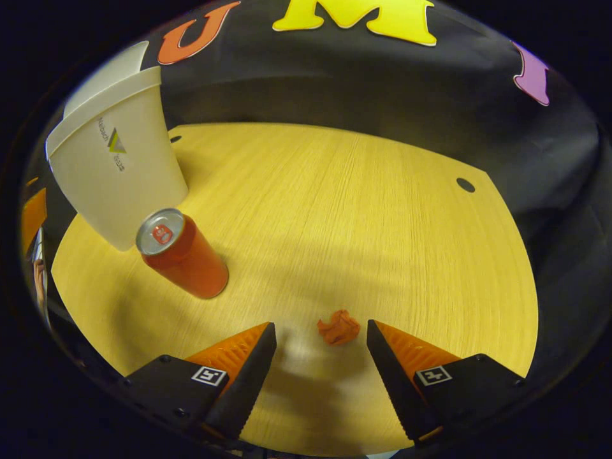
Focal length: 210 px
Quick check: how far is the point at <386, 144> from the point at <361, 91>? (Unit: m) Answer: About 0.172 m apart.
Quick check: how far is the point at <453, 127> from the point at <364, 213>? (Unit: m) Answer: About 0.405 m apart.
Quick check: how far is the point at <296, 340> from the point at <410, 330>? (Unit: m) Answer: About 0.129 m apart.
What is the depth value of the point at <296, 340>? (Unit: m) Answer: About 0.181 m from the camera.
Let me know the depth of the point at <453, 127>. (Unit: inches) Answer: It's 14.1 in away.
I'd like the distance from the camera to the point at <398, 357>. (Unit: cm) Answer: 8.2 cm or so.
